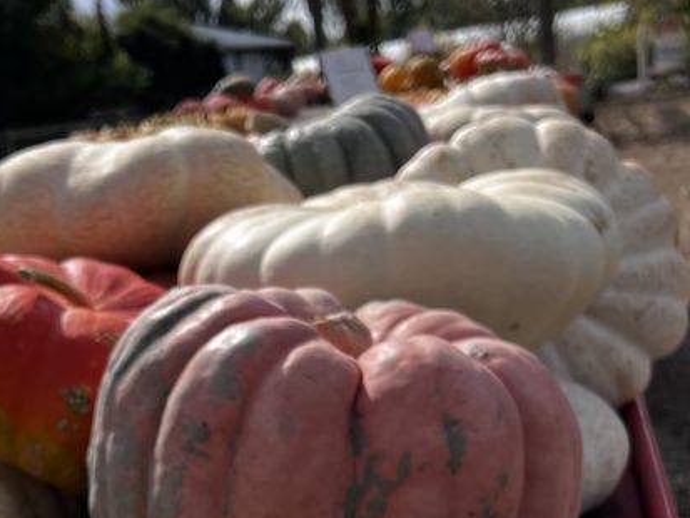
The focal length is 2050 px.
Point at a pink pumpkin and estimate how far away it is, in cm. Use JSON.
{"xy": [329, 438], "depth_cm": 139.3}
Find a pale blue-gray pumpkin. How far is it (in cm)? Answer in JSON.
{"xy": [348, 146], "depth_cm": 260.3}
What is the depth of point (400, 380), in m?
1.398
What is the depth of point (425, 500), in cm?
139.3
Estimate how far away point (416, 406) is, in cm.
139.0
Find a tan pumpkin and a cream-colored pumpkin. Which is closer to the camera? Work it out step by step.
Tan pumpkin: pixel (122, 196), depth ≈ 216.4 cm
Cream-colored pumpkin: pixel (428, 248), depth ≈ 168.8 cm
Compare the depths: 168.8 < 216.4
Closer to the camera: cream-colored pumpkin
